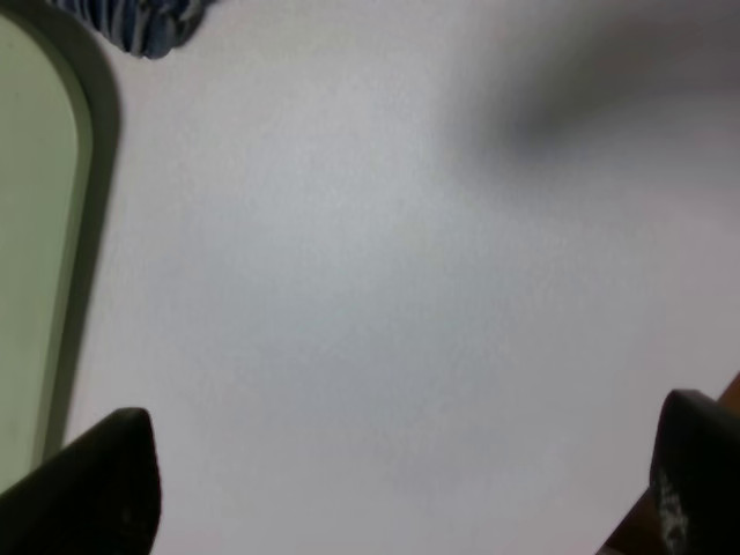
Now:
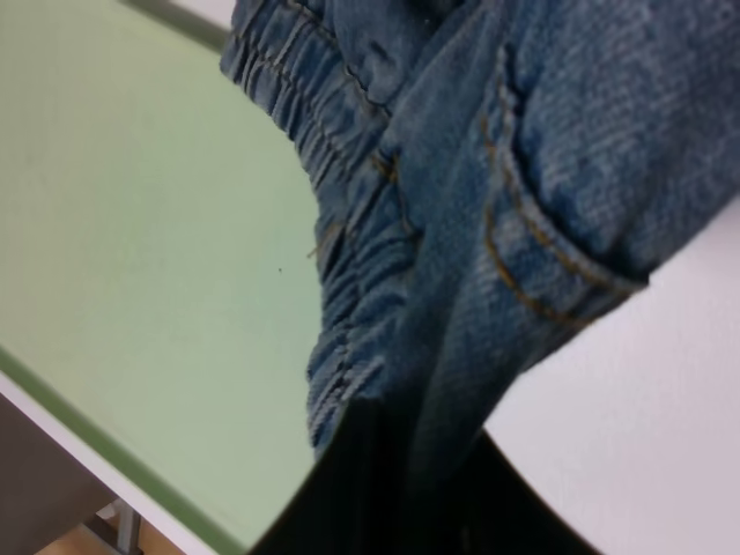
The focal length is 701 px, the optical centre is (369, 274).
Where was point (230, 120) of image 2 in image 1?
out of view
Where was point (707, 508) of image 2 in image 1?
[383, 411]
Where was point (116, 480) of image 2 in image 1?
out of view
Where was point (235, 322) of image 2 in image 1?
out of view
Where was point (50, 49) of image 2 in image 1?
out of view
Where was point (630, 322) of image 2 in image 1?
[277, 218]
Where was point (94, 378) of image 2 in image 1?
out of view
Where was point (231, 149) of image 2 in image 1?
out of view
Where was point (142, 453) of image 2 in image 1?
out of view
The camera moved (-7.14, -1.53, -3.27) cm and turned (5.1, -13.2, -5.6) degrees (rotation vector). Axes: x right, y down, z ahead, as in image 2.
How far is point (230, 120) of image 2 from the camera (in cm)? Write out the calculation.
In image 1: out of view, so can't triangulate
Depth by eye ≈ 32.0 cm
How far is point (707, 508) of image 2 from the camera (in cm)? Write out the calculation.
In image 1: (383, 411)
Lens distortion: small
Corrected for the turn = (383, 411) rotated by (-5.1, 13.2, 5.6) degrees = (533, 491)
Shift in x = 533 − 707 = -174 px
Pixels from centre = 533 − 369 = 164 px
Depth = (focal length × move right − pixels from centre × move ahead) ÷ shift = (701 × (-7.14) − 164 × (-3.27)) ÷ (-174) = (-5005.14 − (-536.28)) ÷ (-174) = -4468.86 ÷ (-174) = 25.7 cm
